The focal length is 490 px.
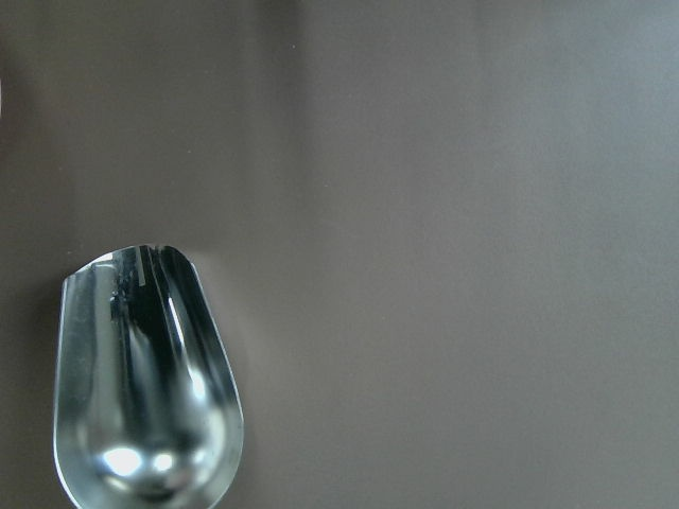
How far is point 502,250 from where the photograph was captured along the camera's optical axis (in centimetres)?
29.8

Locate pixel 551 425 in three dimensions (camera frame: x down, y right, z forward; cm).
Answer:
(11.0, 13.3, 31.0)

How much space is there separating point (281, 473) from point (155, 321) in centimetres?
12.2

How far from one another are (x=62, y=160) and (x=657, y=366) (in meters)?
0.38

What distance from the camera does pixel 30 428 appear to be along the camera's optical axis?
0.940 ft

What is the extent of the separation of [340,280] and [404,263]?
40 mm

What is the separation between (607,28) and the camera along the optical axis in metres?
0.29

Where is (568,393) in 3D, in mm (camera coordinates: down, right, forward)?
(89, 143, 309)

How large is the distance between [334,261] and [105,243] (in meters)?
0.13

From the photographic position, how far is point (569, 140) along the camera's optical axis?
0.29 metres

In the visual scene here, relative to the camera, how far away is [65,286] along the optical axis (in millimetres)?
258

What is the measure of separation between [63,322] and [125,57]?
148 millimetres

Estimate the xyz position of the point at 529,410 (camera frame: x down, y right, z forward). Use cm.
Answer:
(9.9, 11.9, 30.8)

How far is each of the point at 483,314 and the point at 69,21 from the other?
11.39 inches

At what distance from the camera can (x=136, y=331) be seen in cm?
26.4

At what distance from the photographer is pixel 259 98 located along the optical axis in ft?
0.91

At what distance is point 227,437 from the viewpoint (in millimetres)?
263

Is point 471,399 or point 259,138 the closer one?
point 259,138

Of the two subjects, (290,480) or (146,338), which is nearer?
(146,338)

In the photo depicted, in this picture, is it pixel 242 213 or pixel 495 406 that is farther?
pixel 495 406

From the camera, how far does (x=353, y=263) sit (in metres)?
0.29
